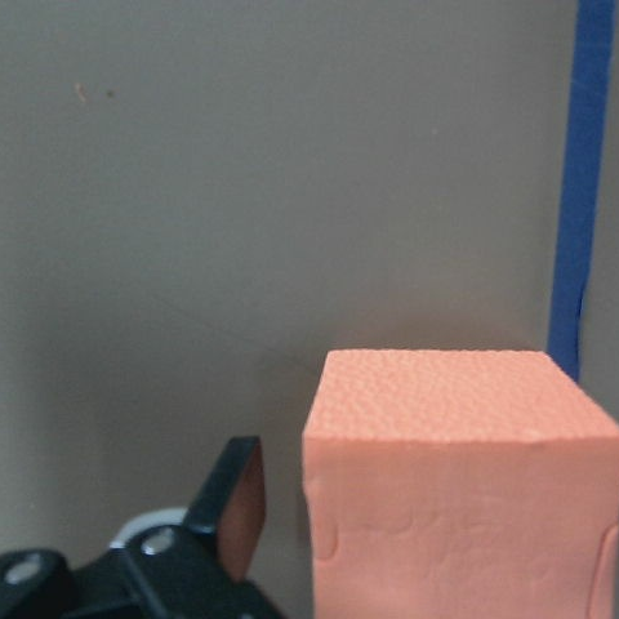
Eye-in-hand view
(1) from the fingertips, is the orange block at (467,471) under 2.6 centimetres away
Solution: No.
